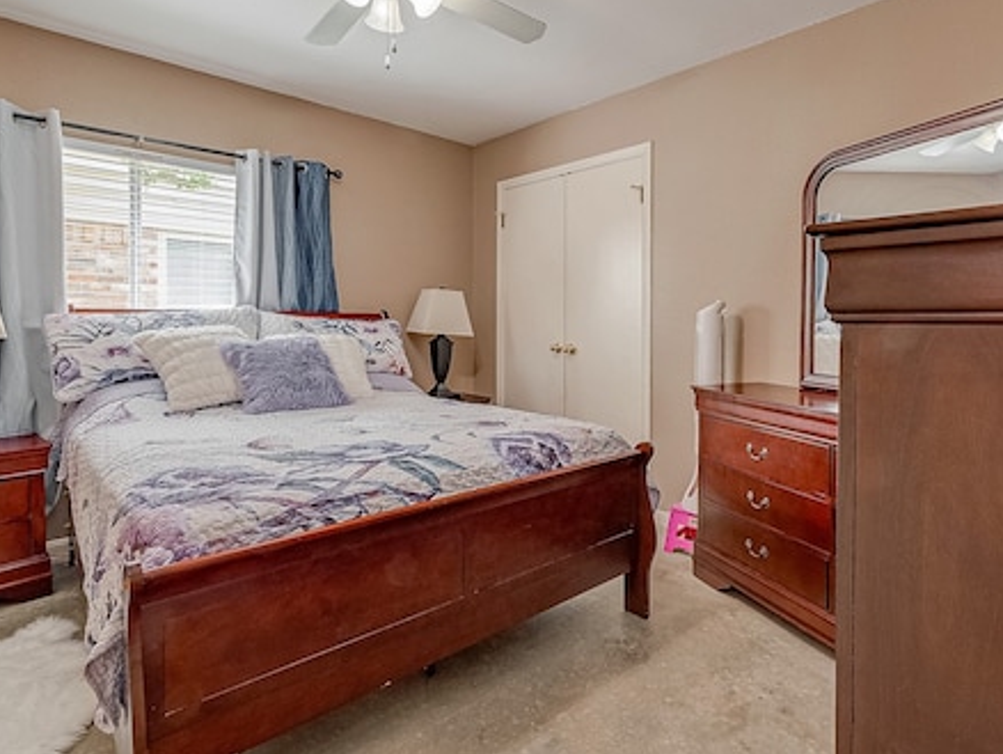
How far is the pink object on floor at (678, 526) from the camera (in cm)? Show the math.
Endpoints: (678, 504), (671, 552)
Actual span ~ 24.6 cm
Span in the image = sqrt((678 - 671)**2 + (552 - 504)**2) = 49 px
Focal length ~ 610 px
Depth = focal length * actual span / span in the image = 610 * 24.6 / 49 = 306.2 cm
